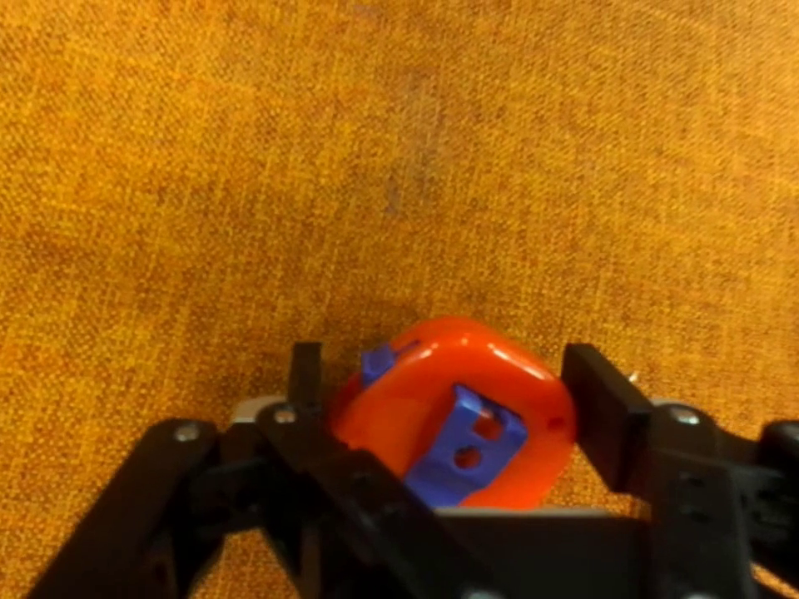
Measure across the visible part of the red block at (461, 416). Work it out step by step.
True size: about 5.6 cm
Opposite edges: (365, 353), (555, 479)
Size in the image = sqrt((555 - 365)^2 + (479 - 353)^2) = 228 px
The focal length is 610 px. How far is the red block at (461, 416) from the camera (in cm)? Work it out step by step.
Depth = focal length * true size / size in the image = 610 * 5.6 / 228 = 15.0 cm
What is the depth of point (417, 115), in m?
0.190
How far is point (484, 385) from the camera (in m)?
0.144
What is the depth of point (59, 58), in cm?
16.8
